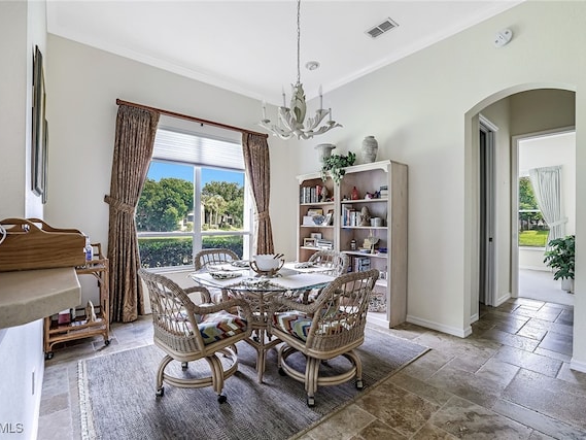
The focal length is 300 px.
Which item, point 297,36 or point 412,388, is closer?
point 412,388

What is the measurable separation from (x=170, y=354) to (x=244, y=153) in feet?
10.7

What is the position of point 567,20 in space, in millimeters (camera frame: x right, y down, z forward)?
(2331, -1699, 2620)

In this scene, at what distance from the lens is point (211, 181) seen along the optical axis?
441cm

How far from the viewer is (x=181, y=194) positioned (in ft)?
13.5

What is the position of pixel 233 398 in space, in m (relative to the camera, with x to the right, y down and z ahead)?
(-0.42, 1.25, 2.07)

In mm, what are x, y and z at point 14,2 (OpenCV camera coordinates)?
(-1126, -879, 1152)

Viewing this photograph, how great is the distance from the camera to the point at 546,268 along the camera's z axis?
696cm

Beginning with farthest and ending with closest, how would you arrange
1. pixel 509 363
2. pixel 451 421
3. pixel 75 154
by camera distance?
1. pixel 75 154
2. pixel 509 363
3. pixel 451 421

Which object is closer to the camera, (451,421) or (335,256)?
(451,421)

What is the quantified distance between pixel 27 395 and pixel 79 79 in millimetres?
3306

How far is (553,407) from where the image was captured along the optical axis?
208 cm

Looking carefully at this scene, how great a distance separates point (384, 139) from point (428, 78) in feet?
2.67

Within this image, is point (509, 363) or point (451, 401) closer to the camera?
point (451, 401)

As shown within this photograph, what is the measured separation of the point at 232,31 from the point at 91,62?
1.69m

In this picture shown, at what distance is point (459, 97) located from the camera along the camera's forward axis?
3.25 m

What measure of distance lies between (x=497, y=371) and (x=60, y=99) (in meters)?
5.00

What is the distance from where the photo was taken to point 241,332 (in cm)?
214

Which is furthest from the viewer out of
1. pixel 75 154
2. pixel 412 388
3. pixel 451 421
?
pixel 75 154

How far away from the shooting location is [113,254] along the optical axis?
339cm

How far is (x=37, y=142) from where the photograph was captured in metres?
1.54

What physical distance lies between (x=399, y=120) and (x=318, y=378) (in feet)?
10.3

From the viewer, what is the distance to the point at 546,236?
7.11 m
